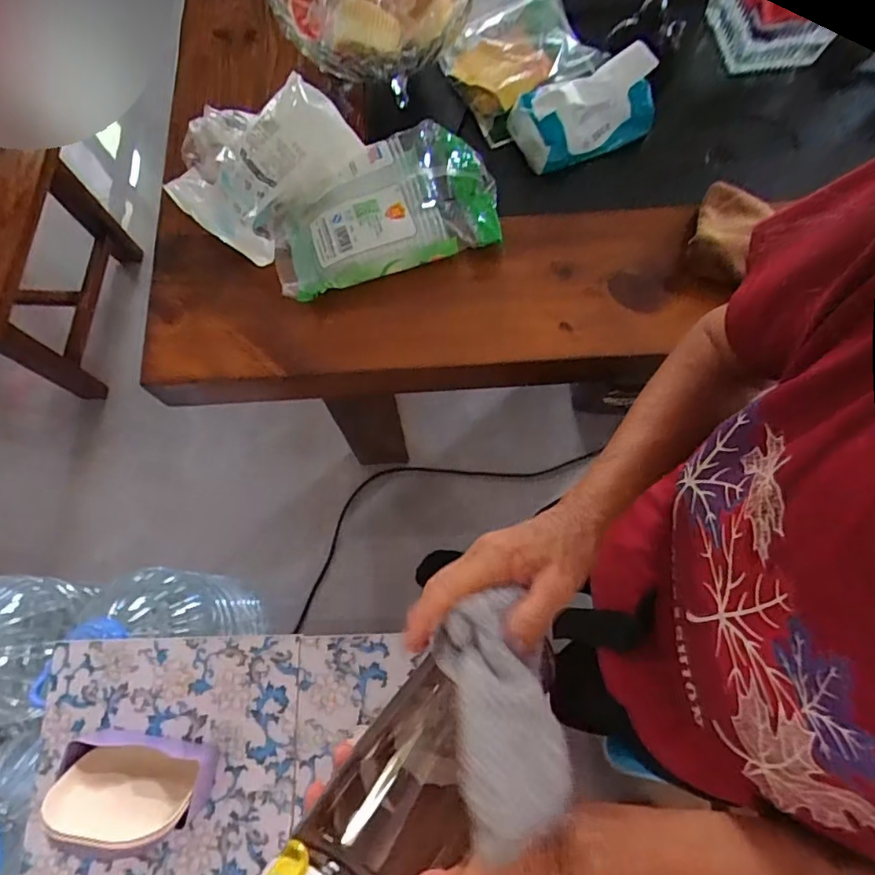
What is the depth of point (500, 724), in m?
0.284
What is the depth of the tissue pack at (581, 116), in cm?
66.3
